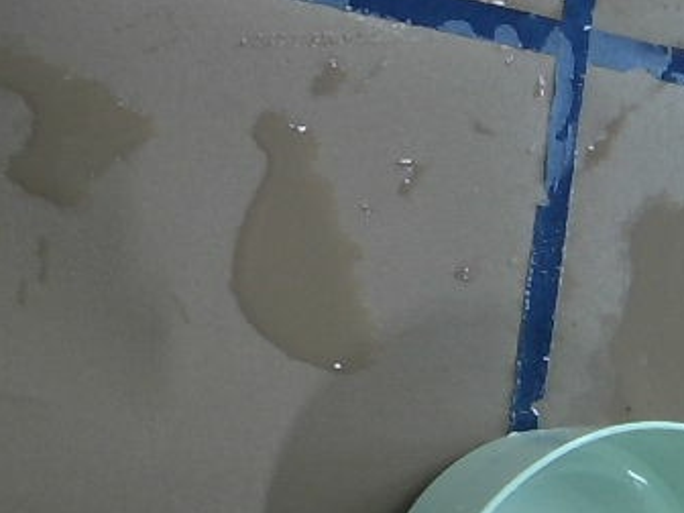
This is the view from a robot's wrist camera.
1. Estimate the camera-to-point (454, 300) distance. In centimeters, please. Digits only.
25.9
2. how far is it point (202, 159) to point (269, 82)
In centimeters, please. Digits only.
2.6
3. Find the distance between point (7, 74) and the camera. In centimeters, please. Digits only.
21.2
